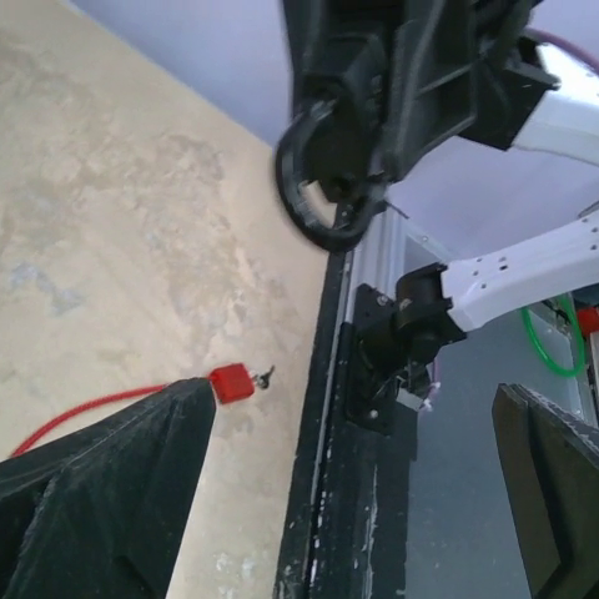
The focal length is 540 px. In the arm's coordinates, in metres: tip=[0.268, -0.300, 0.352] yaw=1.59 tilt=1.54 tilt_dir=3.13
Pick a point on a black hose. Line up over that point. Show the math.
Black hose: at (370, 205)
Going straight down, the gripper lands at: (40, 591)
Gap right in the image ≈ 0.005 m
Gap up in the image ≈ 0.079 m
Image right, in the arm's axes = (cos(yaw), sin(yaw)) = (cos(1.59), sin(1.59)) = (-0.019, 1.000)
Image up, in the arm's axes = (-sin(yaw), cos(yaw)) = (-1.000, -0.019)
Move = gap right · image right + gap up · image up = 0.005 · (-0.019, 1.000) + 0.079 · (-1.000, -0.019) = (-0.079, 0.003) m
New position = tip + move = (0.268, -0.300) + (-0.079, 0.003) = (0.189, -0.297) m
Distance to move = √((-0.079)² + 0.003²) = 0.079 m
Lined up before the move (within 0.02 m)? 0.079 ≥ 0.02, so no
